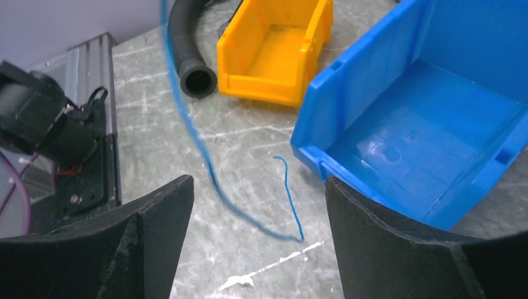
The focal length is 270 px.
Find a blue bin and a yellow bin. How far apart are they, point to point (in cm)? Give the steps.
Blue bin: pixel (411, 127), depth ~ 31.7 cm
Yellow bin: pixel (278, 32), depth ~ 44.9 cm
Offset across the image ~ 22.7 cm
Depth offset = 44.9 - 31.7 = 13.2 cm
Total distance = sqrt(offset across the image**2 + depth offset**2) = sqrt(22.7**2 + 13.2**2) = 26.3 cm
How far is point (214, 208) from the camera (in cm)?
32.4
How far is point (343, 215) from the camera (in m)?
0.113
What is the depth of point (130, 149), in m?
0.399
